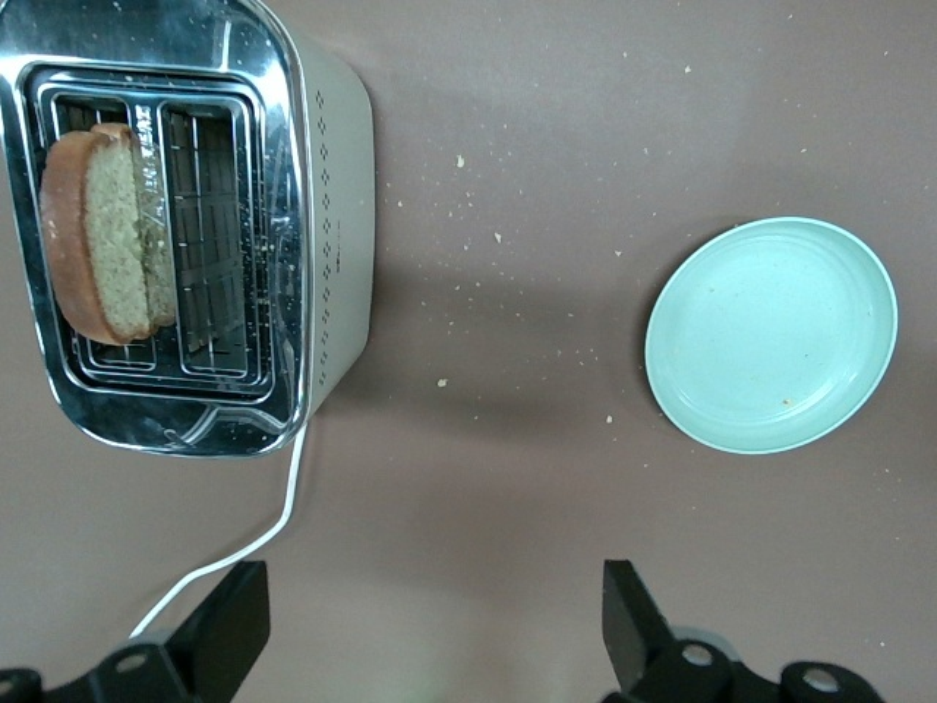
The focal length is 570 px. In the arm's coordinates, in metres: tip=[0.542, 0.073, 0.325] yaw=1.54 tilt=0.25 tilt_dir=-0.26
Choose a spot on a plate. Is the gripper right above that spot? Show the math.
Plate: at (772, 328)
Going straight down, the gripper lands at: (483, 302)
Error right in the image ≈ 0.240 m
Error up in the image ≈ -0.023 m
Image right, in the arm's axes = (cos(yaw), sin(yaw)) = (cos(1.54), sin(1.54)) = (0.031, 1.000)
Image up, in the arm's axes = (-sin(yaw), cos(yaw)) = (-1.000, 0.031)
Move = error right × image right + error up × image up = 0.240 × (0.031, 1.000) + (-0.023) × (-1.000, 0.031) = (0.030, 0.239) m
Target = tip + move = (0.542, 0.073) + (0.030, 0.239) = (0.572, 0.312) m
Length of the move = √(0.030² + 0.239²) = 0.241 m
Lined up (within 0.02 m)? 0.241 ≥ 0.02, so no
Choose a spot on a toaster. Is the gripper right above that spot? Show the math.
Toaster: at (252, 123)
Going straight down, the gripper lands at: (483, 302)
Error right in the image ≈ -0.101 m
Error up in the image ≈ 0.132 m
Image right, in the arm's axes = (cos(yaw), sin(yaw)) = (cos(1.54), sin(1.54)) = (0.031, 1.000)
Image up, in the arm's axes = (-sin(yaw), cos(yaw)) = (-1.000, 0.031)
Move = error right × image right + error up × image up = -0.101 × (0.031, 1.000) + 0.132 × (-1.000, 0.031) = (-0.135, -0.097) m
Target = tip + move = (0.542, 0.073) + (-0.135, -0.097) = (0.407, -0.024) m
Length of the move = √((-0.135)² + (-0.097)²) = 0.166 m
Lined up (within 0.02 m)? 0.166 ≥ 0.02, so no
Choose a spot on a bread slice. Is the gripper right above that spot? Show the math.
Bread slice: at (98, 249)
Going straight down, the gripper lands at: (483, 302)
Error right in the image ≈ -0.163 m
Error up in the image ≈ 0.078 m
Image right, in the arm's axes = (cos(yaw), sin(yaw)) = (cos(1.54), sin(1.54)) = (0.031, 1.000)
Image up, in the arm's axes = (-sin(yaw), cos(yaw)) = (-1.000, 0.031)
Move = error right × image right + error up × image up = -0.163 × (0.031, 1.000) + 0.078 × (-1.000, 0.031) = (-0.083, -0.161) m
Target = tip + move = (0.542, 0.073) + (-0.083, -0.161) = (0.459, -0.088) m
Length of the move = √((-0.083)² + (-0.161)²) = 0.181 m
Lined up (within 0.02 m)? 0.181 ≥ 0.02, so no
